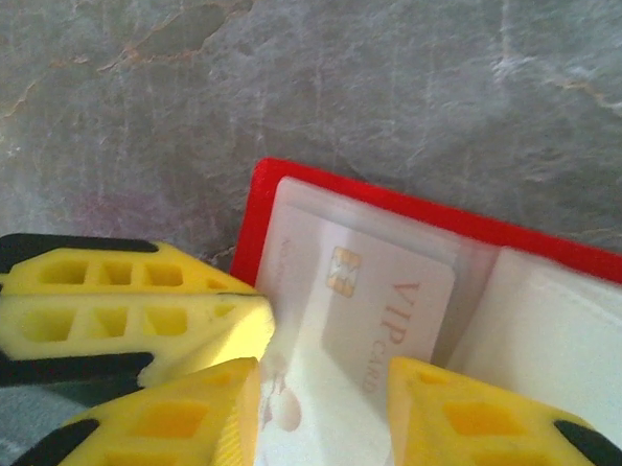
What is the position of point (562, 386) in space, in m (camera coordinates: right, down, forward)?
(0.047, 0.029, 0.075)

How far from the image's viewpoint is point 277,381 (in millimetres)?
121

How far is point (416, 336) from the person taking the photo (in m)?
0.09

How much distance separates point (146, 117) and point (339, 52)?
0.305ft

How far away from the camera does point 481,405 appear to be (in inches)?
2.77

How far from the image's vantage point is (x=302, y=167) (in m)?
0.12

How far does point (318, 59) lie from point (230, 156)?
0.04 m

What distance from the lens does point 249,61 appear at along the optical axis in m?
0.13

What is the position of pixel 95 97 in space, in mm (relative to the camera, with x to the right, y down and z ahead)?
(-100, -63, 190)

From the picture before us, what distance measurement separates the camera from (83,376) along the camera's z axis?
81mm

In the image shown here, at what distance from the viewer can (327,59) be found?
4.55 inches

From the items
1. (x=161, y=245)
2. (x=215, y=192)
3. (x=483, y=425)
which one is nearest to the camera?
(x=483, y=425)

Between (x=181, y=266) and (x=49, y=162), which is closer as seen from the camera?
(x=181, y=266)

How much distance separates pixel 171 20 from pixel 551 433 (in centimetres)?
17.2

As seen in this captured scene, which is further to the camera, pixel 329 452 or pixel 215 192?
pixel 215 192

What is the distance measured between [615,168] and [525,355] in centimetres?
4.1

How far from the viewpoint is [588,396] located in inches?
2.86

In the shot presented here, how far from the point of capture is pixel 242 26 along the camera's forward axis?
134 millimetres

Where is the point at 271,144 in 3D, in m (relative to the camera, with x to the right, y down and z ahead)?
(-0.013, -0.028, 0.129)

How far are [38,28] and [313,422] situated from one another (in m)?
0.25

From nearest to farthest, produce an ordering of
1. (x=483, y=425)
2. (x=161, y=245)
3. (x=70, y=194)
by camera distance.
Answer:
(x=483, y=425), (x=161, y=245), (x=70, y=194)

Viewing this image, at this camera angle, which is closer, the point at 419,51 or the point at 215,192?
the point at 419,51
